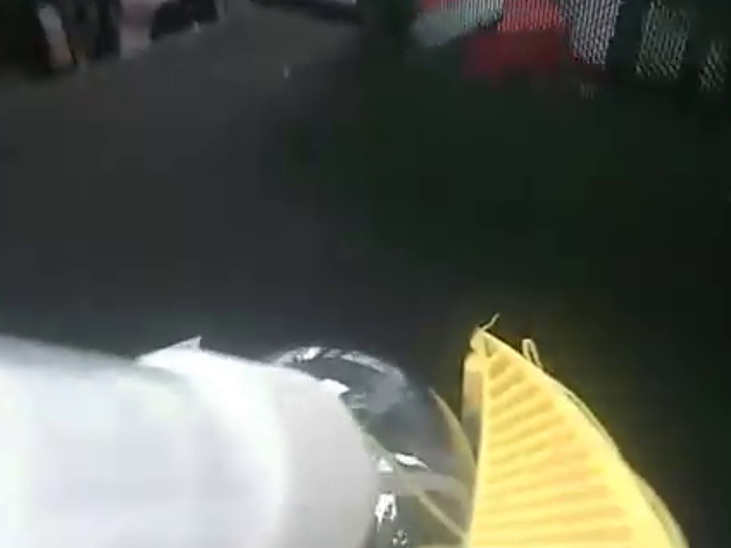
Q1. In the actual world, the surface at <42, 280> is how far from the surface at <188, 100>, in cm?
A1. The real-world distance between the surface at <42, 280> and the surface at <188, 100> is approximately 15.8 centimeters.

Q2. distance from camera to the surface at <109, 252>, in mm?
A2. The distance between the lens and the surface at <109, 252> is 305 millimeters.

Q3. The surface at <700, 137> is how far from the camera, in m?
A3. The distance between the lens and the surface at <700, 137> is 0.393 meters.

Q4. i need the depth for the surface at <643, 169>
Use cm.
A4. From the viewpoint of this photo, the surface at <643, 169> is 36.6 centimeters away.

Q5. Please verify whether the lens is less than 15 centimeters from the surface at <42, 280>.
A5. No

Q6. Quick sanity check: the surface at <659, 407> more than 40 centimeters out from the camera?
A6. No

